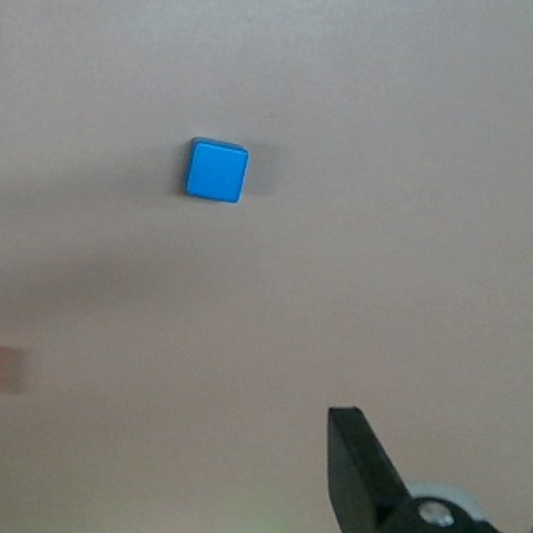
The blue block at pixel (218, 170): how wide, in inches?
About 2.2 in.

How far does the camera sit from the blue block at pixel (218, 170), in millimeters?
I'd estimate 596 mm.

